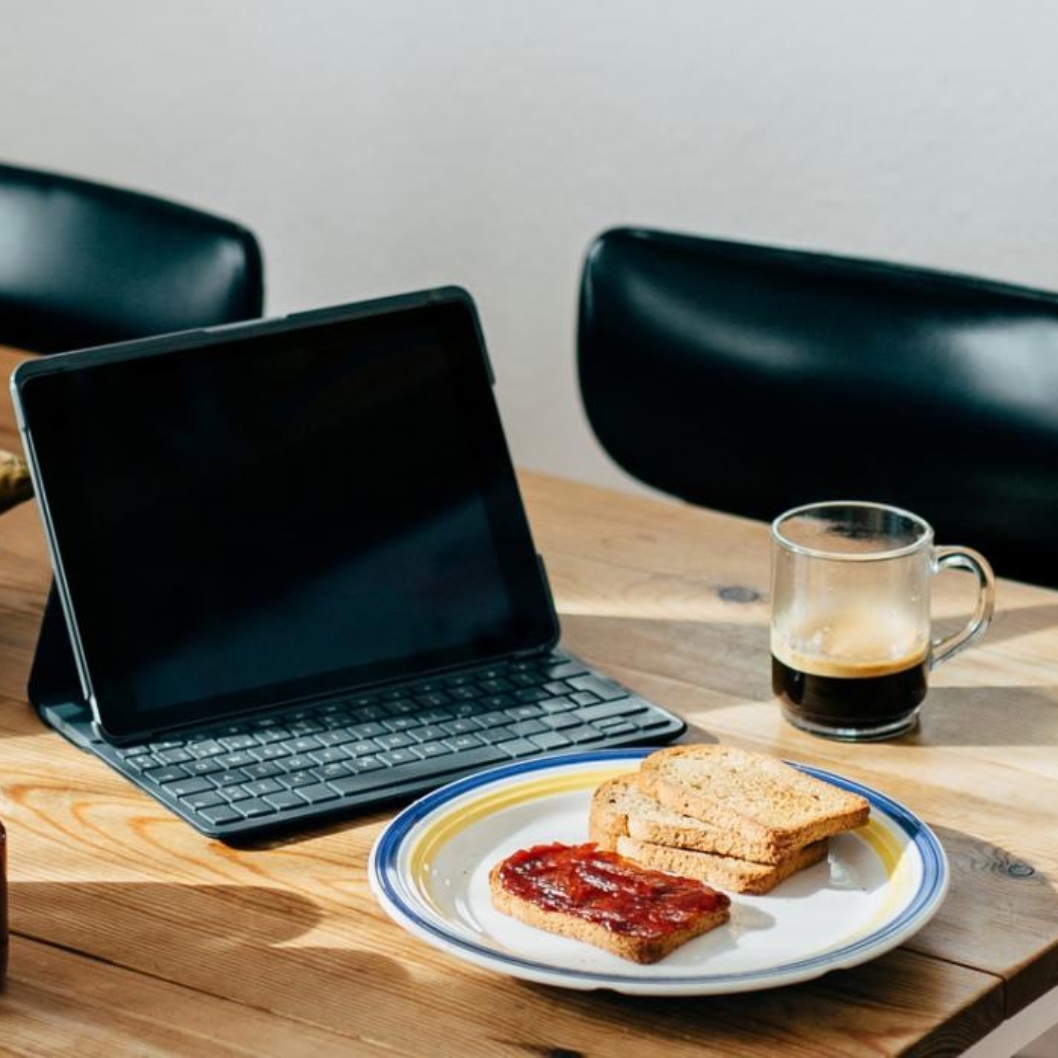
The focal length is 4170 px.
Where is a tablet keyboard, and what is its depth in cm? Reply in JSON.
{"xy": [383, 741], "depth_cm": 196.1}
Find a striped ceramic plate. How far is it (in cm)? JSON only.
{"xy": [714, 962], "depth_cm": 174.2}
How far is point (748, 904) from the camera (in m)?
1.793
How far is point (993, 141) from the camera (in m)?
2.861
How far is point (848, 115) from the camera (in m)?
2.938
